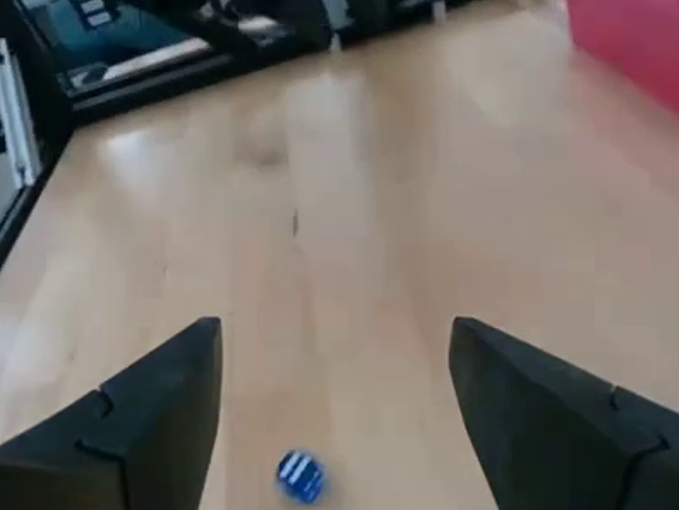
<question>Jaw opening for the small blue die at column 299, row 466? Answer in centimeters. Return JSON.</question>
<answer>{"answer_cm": 1.7}</answer>
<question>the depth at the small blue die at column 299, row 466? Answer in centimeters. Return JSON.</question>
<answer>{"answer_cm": 20.8}</answer>
